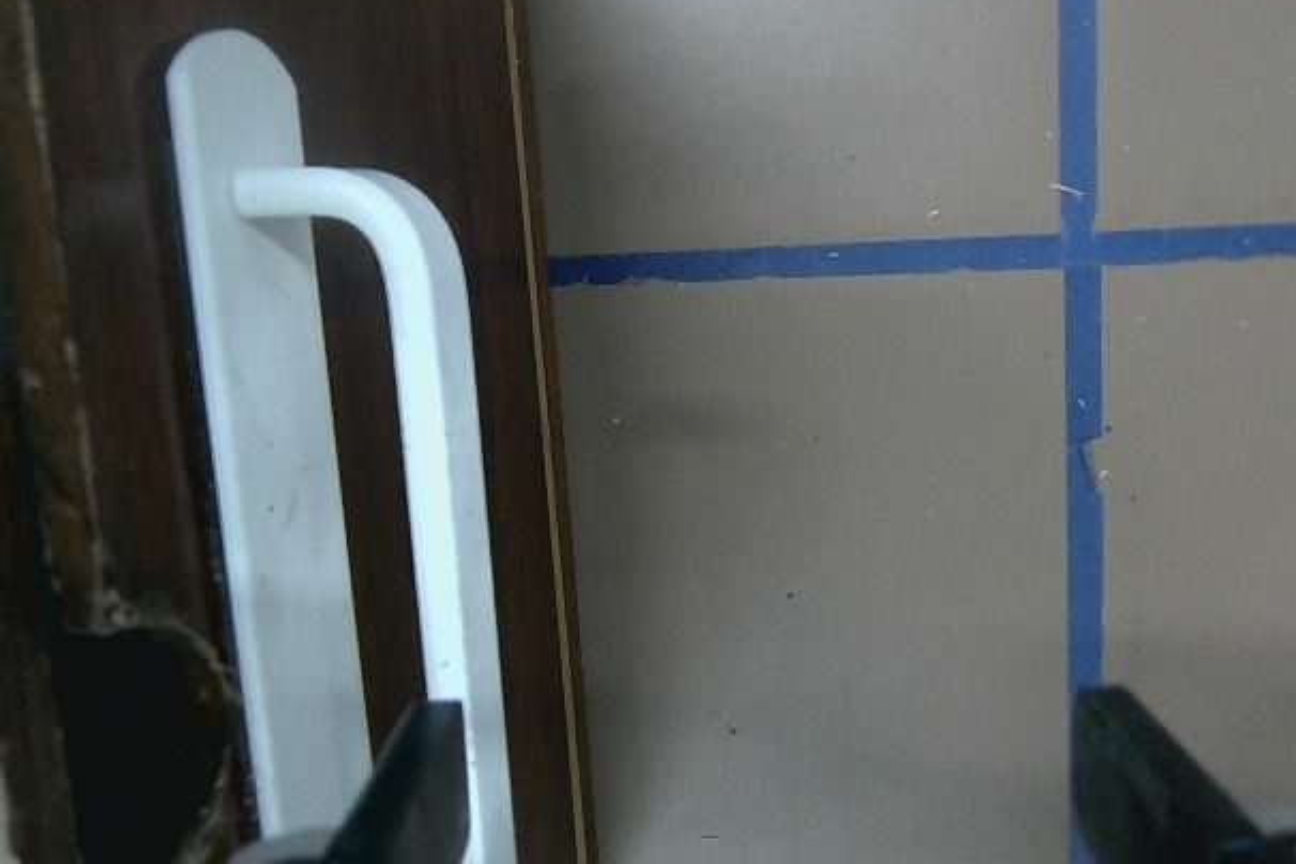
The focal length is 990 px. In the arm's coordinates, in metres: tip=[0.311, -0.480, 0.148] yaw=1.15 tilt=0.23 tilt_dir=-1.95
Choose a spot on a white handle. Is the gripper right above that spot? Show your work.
White handle: pixel (249, 189)
Spot straight below the gripper: (839, 492)
Offset right in the image ≈ -0.076 m
Offset up in the image ≈ 0.085 m
Image right, in the arm's axes = (cos(yaw), sin(yaw)) = (cos(1.15), sin(1.15)) = (0.408, 0.913)
Image up, in the arm's axes = (-sin(yaw), cos(yaw)) = (-0.913, 0.408)
Move = offset right * image right + offset up * image up = -0.076 * (0.408, 0.913) + 0.085 * (-0.913, 0.408) = (-0.109, -0.035) m
Target = tip + move = (0.311, -0.480) + (-0.109, -0.035) = (0.202, -0.515) m
Distance to move = sqrt((-0.109)^2 + (-0.035)^2) = 0.114 m
Lined up (within 0.02 m)? 0.114 >= 0.02, so no
